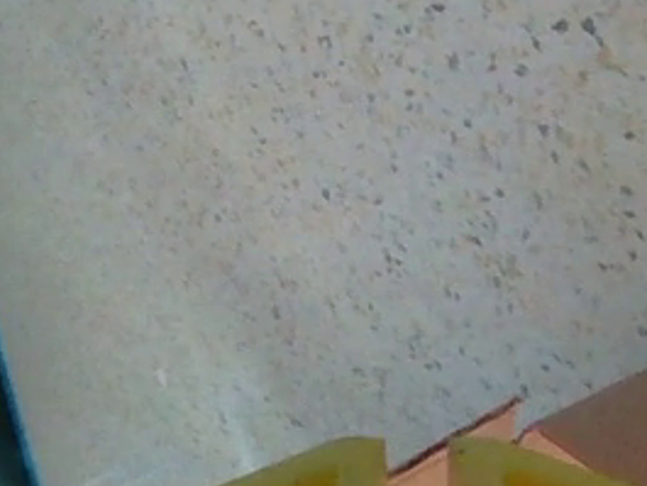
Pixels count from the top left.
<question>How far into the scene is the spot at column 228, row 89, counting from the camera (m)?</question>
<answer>It's about 0.287 m away.</answer>
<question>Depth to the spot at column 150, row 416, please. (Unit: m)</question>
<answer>I'd estimate 0.461 m.</answer>
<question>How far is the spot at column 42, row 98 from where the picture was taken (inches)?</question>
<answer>Roughly 17.9 in.</answer>
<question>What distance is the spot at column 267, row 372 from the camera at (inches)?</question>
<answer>12.9 in, roughly.</answer>
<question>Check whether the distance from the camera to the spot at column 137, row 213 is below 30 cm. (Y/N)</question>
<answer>N.</answer>
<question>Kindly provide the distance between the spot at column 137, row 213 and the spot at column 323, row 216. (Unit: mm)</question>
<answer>It comes to 147 mm.</answer>
